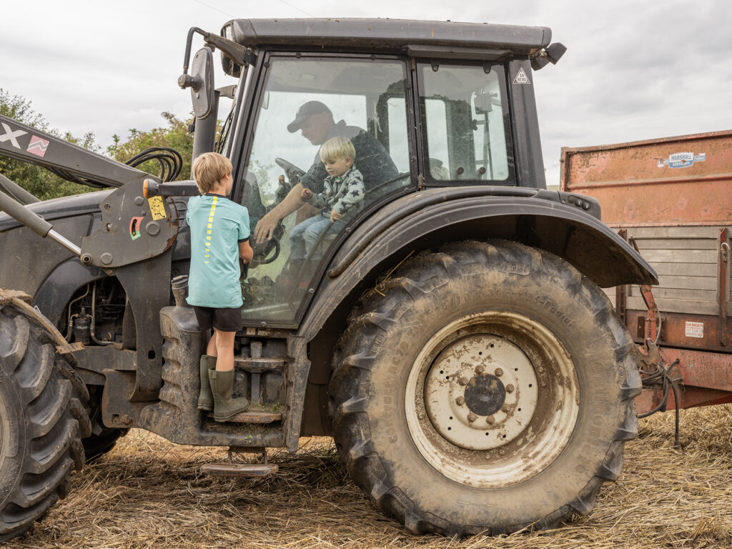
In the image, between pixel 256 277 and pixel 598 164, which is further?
pixel 598 164

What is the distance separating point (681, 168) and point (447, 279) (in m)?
3.28

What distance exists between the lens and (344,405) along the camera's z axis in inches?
113

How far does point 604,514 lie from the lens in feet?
10.7

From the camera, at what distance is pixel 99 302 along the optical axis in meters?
3.48

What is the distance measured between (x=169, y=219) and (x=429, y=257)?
4.16 ft

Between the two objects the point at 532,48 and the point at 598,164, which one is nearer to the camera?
the point at 532,48

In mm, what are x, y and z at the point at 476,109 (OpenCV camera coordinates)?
(545, -812, 3322)

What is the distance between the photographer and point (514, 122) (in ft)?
10.9

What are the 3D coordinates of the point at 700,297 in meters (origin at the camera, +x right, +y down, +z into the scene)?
(2.36, 0.16, 4.75)

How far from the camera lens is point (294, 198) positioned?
3176mm

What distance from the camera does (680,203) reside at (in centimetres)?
527

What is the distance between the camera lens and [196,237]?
299cm

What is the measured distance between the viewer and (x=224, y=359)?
2996 millimetres

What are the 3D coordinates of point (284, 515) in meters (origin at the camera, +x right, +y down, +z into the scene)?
(-0.39, 1.17, 3.27)

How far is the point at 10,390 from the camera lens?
279 centimetres

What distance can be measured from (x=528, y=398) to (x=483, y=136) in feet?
4.23

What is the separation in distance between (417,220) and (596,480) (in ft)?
4.67

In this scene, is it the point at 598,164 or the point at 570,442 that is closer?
the point at 570,442

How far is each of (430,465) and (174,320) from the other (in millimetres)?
1326

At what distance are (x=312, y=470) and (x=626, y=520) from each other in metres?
1.74
